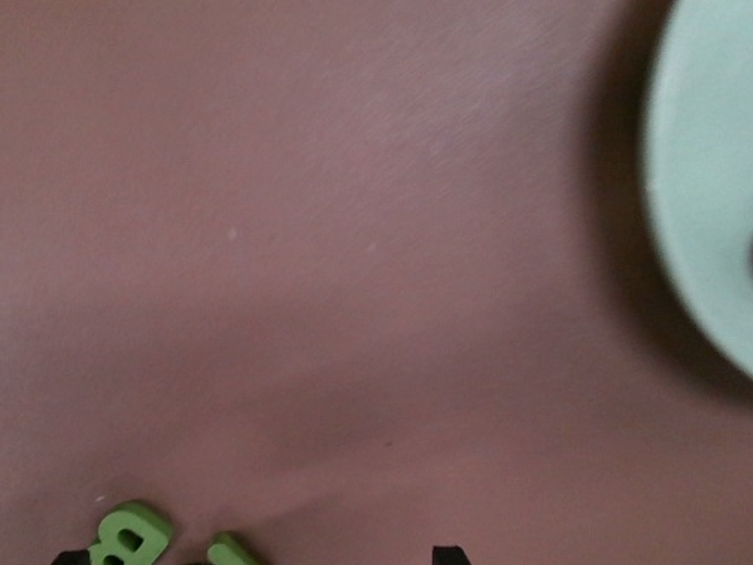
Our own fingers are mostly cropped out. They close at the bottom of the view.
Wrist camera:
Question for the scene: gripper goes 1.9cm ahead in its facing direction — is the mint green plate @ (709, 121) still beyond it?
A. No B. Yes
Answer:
B.
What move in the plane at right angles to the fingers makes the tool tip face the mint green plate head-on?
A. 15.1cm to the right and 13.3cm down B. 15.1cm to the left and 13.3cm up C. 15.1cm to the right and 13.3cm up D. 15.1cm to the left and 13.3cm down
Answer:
C.
